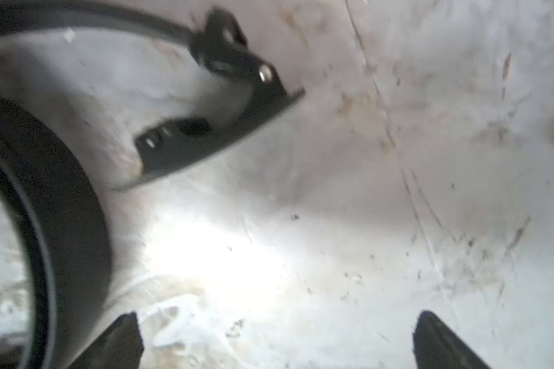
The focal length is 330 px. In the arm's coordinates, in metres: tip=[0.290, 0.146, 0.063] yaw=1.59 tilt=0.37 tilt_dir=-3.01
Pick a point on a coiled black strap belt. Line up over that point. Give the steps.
Coiled black strap belt: at (70, 199)
Going straight down, the gripper lands at: (284, 256)
Offset right in the picture ≈ -0.081 m
Offset up in the picture ≈ 0.028 m
Picture right, in the arm's axes = (cos(yaw), sin(yaw)) = (cos(1.59), sin(1.59)) = (-0.019, 1.000)
Picture up, in the arm's axes = (-sin(yaw), cos(yaw)) = (-1.000, -0.019)
Move = offset right × picture right + offset up × picture up = -0.081 × (-0.019, 1.000) + 0.028 × (-1.000, -0.019) = (-0.026, -0.082) m
New position = tip + move = (0.290, 0.146) + (-0.026, -0.082) = (0.264, 0.064) m
Length of the move = √((-0.026)² + (-0.082)²) = 0.086 m
Already lined up (within 0.02 m)? 0.086 ≥ 0.02, so no
